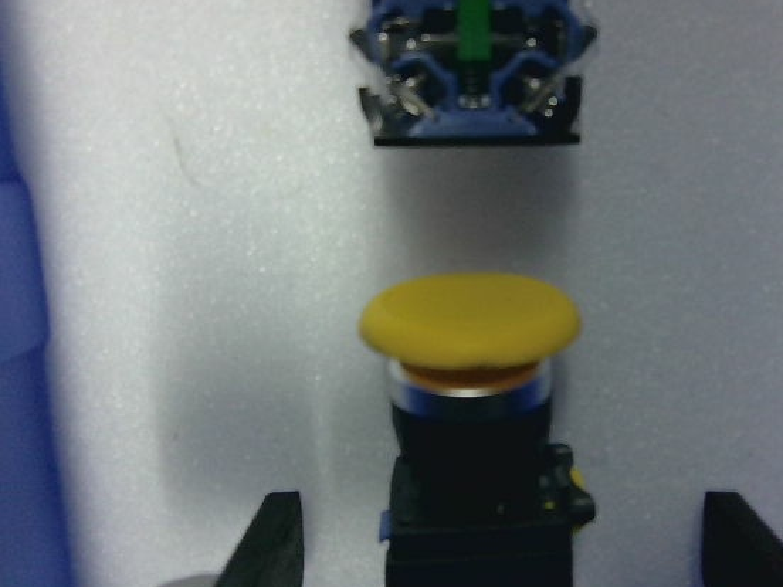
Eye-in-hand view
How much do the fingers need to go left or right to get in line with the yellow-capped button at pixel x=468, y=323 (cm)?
Left 1.0cm
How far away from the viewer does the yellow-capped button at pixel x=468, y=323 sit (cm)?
11.1cm
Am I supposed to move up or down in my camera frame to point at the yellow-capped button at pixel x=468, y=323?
Up
